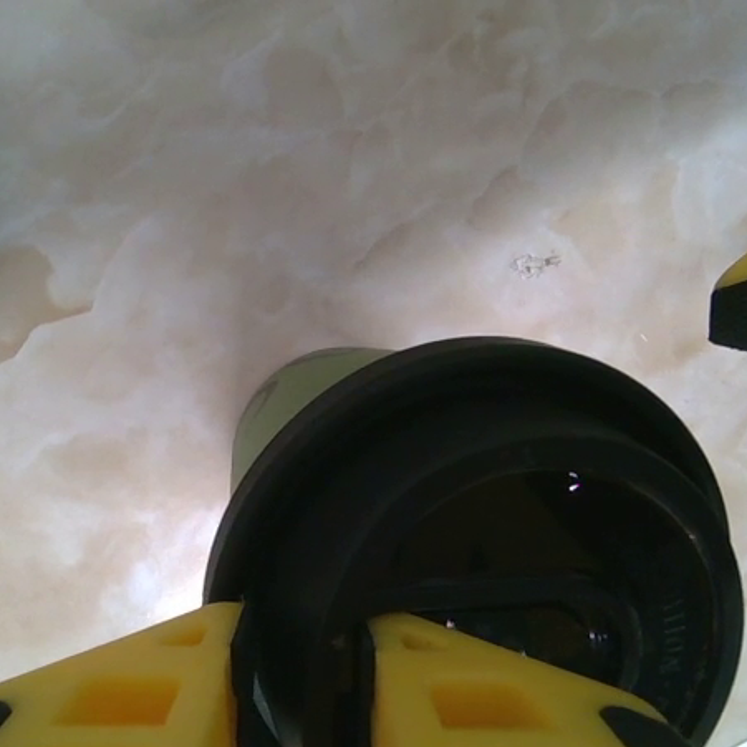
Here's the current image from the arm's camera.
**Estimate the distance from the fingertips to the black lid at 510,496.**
The separation between the fingertips and the black lid at 510,496 measures 1.4 inches.

